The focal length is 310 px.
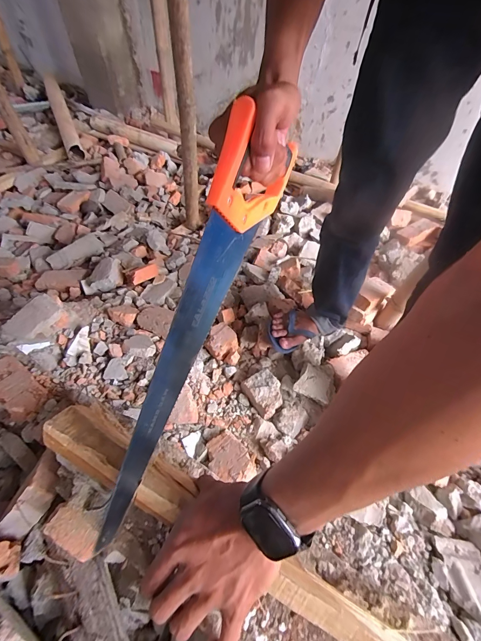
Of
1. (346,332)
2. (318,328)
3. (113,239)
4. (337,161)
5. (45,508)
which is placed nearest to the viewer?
(45,508)

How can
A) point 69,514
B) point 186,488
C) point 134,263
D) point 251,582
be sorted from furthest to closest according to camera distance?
point 134,263
point 69,514
point 186,488
point 251,582

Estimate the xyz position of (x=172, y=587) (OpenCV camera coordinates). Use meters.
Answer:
(-0.058, 0.228, 0.267)

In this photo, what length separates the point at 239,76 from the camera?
66.65 inches

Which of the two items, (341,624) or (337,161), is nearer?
(341,624)

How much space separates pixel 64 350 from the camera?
0.767m

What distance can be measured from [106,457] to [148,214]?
1.294m

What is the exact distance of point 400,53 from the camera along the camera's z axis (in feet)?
1.283

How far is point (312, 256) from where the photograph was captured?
1.156 meters

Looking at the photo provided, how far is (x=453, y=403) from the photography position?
0.461 feet

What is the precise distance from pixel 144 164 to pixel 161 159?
108 millimetres

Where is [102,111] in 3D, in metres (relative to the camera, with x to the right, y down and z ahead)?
(-0.860, -1.309, 1.887)

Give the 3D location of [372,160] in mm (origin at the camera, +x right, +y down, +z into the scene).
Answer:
(208, -253, 483)

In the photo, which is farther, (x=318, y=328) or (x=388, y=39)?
(x=318, y=328)

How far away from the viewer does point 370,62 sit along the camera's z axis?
0.435 metres

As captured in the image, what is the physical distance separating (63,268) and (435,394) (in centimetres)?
122.3

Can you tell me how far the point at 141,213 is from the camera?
1412 millimetres

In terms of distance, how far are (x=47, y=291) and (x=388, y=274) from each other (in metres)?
1.154

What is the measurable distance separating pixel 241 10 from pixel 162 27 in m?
0.382

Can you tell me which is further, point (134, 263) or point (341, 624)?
point (134, 263)

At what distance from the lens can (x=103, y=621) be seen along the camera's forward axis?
1.249 feet

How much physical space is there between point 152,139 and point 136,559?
2.041 metres

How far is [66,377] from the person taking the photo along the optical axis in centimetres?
70.8
